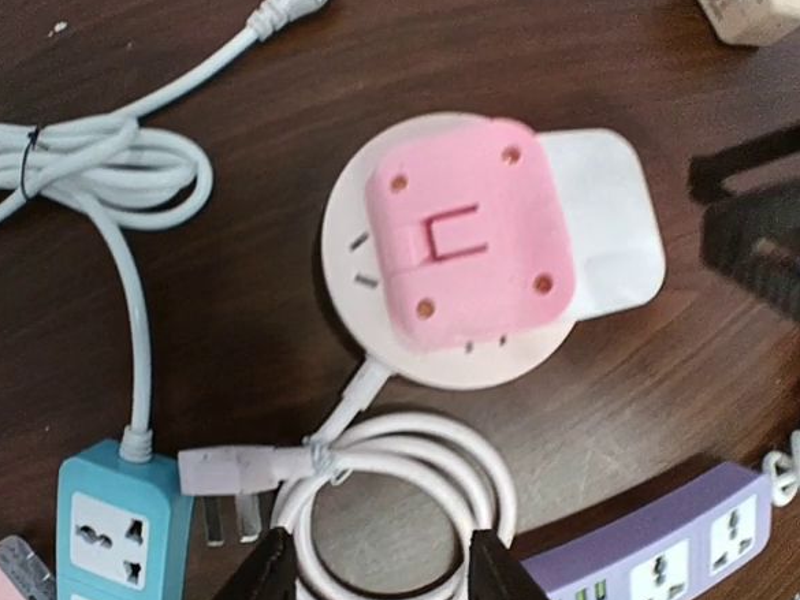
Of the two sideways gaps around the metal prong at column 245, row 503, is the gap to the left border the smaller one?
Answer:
yes
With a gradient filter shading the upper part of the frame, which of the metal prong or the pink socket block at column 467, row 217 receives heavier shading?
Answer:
the pink socket block
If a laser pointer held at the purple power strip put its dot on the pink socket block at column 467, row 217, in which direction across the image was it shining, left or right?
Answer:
left
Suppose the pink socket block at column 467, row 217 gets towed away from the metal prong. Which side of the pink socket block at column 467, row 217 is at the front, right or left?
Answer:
right
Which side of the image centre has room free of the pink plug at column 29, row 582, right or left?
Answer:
right
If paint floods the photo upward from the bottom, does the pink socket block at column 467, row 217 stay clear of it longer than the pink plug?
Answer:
yes
